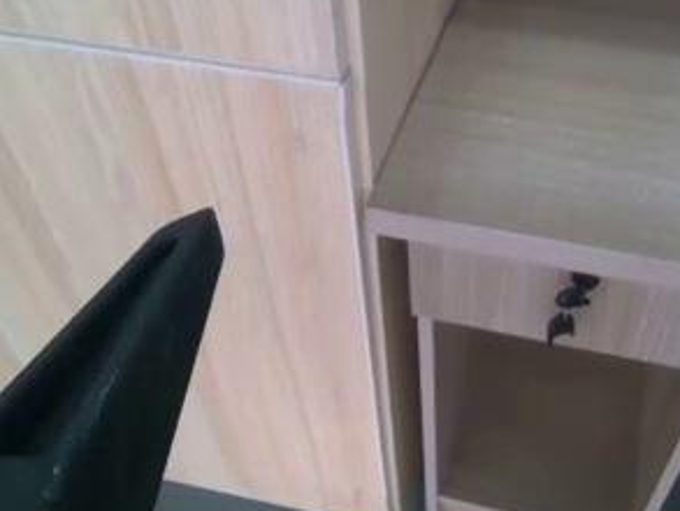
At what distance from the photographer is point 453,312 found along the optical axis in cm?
62.4

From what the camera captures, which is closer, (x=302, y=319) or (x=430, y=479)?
(x=302, y=319)

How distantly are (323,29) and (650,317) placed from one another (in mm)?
320

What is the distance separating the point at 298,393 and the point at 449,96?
1.099 feet

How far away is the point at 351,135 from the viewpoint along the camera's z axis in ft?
1.694

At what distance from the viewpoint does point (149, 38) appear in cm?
50.1

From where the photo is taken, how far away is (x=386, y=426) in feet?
2.590

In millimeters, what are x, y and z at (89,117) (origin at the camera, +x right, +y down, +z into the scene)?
(-175, -97, 572)

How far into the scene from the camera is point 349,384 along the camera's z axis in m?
0.734

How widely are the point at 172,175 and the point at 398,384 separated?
12.25 inches

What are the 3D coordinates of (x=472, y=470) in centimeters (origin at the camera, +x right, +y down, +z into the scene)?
(17.2, 27.8, 97.3)

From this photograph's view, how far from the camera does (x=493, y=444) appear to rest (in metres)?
0.988

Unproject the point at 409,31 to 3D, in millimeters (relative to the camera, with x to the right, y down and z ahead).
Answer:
(54, -168, 575)

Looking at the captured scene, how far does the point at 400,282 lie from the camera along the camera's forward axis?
671 mm

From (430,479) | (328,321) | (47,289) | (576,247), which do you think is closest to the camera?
(576,247)

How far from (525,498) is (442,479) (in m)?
0.112

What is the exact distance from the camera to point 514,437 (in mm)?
991

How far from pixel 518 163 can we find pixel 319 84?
0.176 metres

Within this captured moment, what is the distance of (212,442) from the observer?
926 millimetres

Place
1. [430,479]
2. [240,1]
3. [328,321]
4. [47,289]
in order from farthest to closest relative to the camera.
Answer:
[430,479]
[47,289]
[328,321]
[240,1]

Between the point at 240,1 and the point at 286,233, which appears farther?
the point at 286,233

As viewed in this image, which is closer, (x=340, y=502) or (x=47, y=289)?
(x=47, y=289)

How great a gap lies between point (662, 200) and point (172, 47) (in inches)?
13.88
